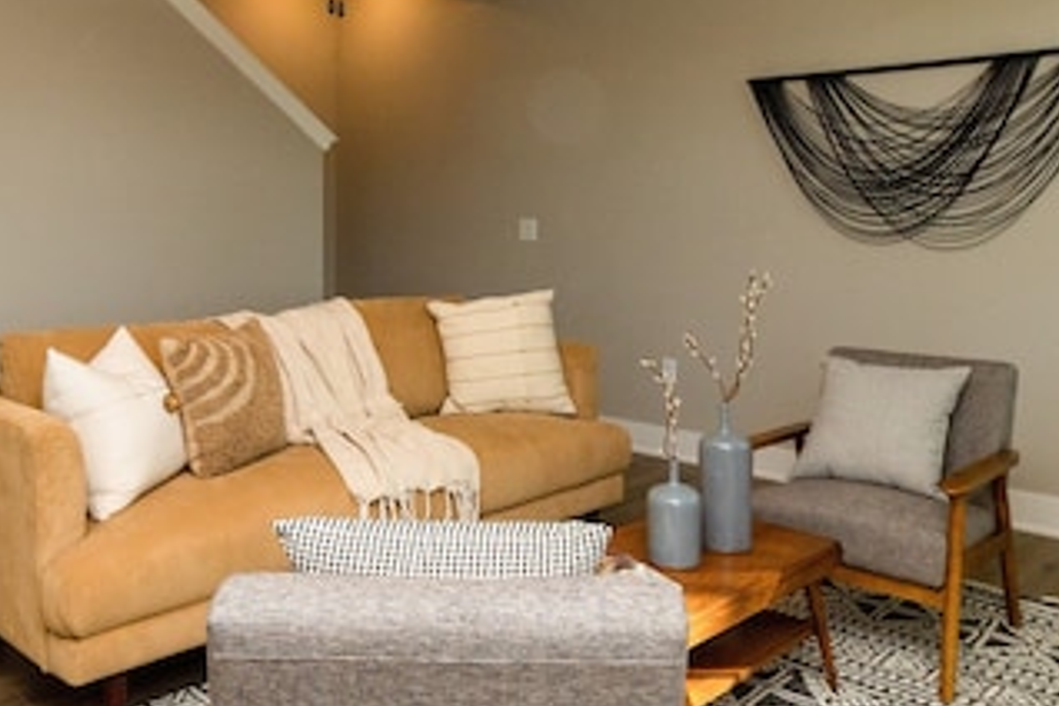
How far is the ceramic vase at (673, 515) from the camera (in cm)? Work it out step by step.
Edges: (676, 458), (675, 572)
Physical size ≈ 27.8 cm
Apparent size = sqrt((676 - 675)^2 + (572 - 458)^2) = 114 px
Focal length ≈ 990 px
Distance = focal length * physical size / apparent size = 990 * 27.8 / 114 = 241.4 cm
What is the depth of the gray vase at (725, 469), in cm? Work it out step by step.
Edges: (726, 401), (725, 555)
Physical size ≈ 39.4 cm
Apparent size = sqrt((726 - 725)^2 + (555 - 401)^2) = 154 px
Distance = focal length * physical size / apparent size = 990 * 39.4 / 154 = 253.3 cm
